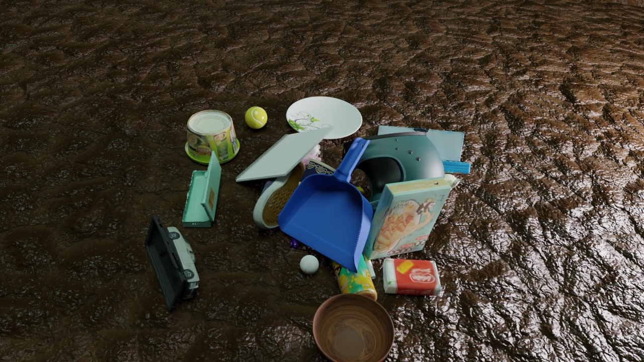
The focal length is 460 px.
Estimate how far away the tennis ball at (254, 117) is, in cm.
135.8
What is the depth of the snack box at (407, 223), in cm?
98.3
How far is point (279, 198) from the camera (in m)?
1.083
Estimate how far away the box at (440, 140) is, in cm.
124.1
